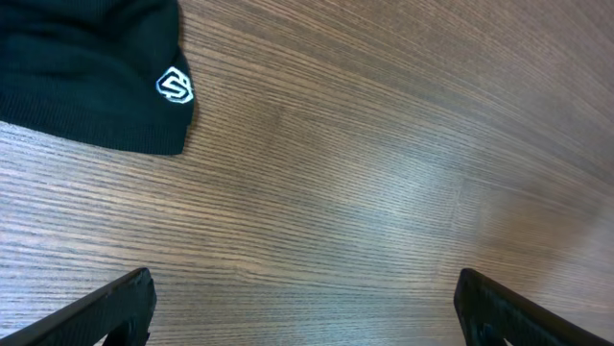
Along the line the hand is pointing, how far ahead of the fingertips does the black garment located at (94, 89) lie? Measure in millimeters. 59
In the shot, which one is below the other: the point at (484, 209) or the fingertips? the fingertips
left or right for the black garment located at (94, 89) left
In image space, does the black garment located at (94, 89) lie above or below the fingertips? above
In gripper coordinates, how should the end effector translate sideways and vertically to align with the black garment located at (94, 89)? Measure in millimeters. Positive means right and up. (-88, 47)
